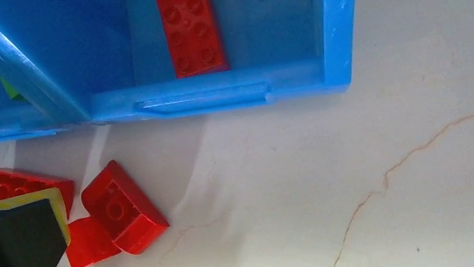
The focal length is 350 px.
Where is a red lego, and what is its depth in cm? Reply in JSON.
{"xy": [187, 14], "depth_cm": 21.2}
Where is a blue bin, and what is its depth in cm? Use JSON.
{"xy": [67, 25], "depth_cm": 18.1}
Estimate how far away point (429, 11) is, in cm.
19.8
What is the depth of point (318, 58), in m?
0.162
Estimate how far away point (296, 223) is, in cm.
22.3
